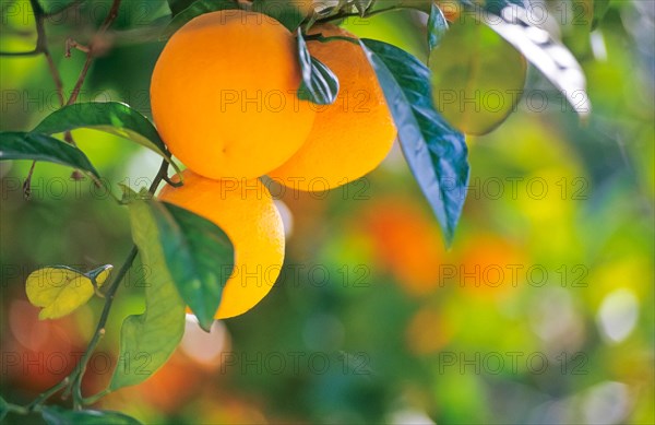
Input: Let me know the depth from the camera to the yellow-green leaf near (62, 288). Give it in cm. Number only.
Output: 72.1
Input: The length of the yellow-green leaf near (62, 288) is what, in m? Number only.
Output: 0.042
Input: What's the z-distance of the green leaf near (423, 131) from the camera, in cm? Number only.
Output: 63.5
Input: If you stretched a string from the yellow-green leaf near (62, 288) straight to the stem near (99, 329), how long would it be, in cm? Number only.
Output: 5.9
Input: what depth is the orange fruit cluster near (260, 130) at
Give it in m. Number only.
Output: 0.648
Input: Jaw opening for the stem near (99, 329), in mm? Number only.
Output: 4
